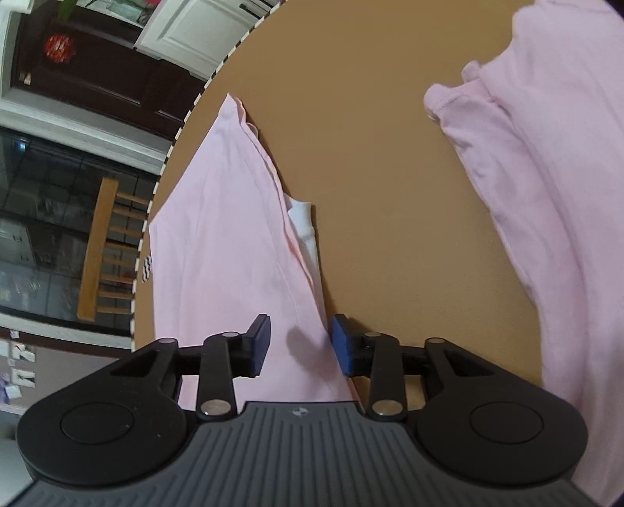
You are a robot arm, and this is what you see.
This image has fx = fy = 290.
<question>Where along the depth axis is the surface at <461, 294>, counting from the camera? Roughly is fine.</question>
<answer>5 inches</answer>
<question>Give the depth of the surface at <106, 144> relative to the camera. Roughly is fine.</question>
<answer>62 inches</answer>
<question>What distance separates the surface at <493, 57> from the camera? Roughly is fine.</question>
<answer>5 inches</answer>
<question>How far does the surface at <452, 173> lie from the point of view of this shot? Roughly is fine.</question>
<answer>5 inches</answer>
